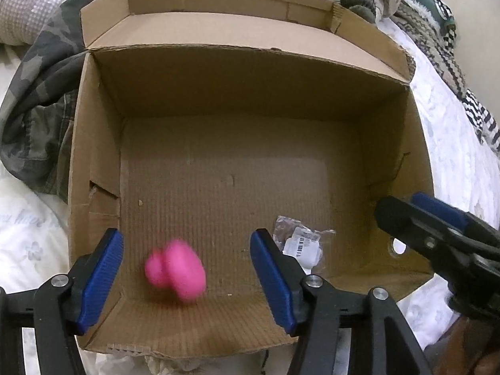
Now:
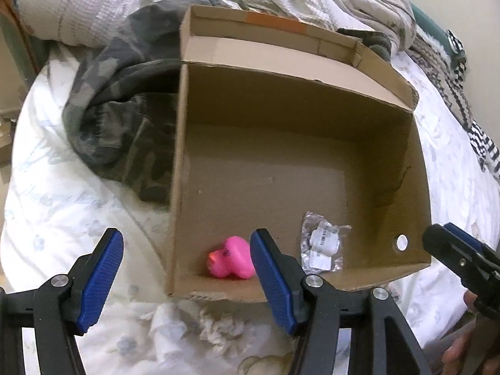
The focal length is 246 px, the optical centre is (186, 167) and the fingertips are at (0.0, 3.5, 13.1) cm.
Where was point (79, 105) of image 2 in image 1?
[1, 117]
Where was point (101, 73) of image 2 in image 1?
[23, 76]
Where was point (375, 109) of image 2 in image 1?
[361, 81]
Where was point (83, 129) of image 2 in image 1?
[14, 141]
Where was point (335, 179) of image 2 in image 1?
[315, 171]
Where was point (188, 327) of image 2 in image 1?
[135, 362]
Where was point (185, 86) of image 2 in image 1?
[87, 78]
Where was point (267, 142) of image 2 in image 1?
[224, 132]
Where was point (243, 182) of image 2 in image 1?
[194, 185]
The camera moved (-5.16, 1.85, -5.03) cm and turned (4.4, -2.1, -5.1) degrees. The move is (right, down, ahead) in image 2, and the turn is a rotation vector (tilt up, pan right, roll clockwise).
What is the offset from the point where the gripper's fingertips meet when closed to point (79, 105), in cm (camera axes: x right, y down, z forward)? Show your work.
Match in image 1: (1, 117)
Lens distortion: too large to triangulate
Depth ≈ 24.7 cm
Right of the camera ≈ -11.8 cm
Down from the camera ≈ -6.8 cm
From the fingertips = (right, down, depth) - fingertips = (-11.8, -6.8, 24.7) - (0.0, 3.5, 13.1) = (-11.8, -10.3, 11.6) cm
Between the fingers? no
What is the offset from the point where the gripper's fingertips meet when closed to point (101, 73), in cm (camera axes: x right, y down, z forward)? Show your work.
Match in image 1: (23, 76)
Lens distortion: too large to triangulate
Depth ≈ 26.5 cm
Right of the camera ≈ -10.2 cm
Down from the camera ≈ -11.2 cm
From the fingertips = (right, down, depth) - fingertips = (-10.2, -11.2, 26.5) - (0.0, 3.5, 13.1) = (-10.2, -14.7, 13.4) cm
Between the fingers? no
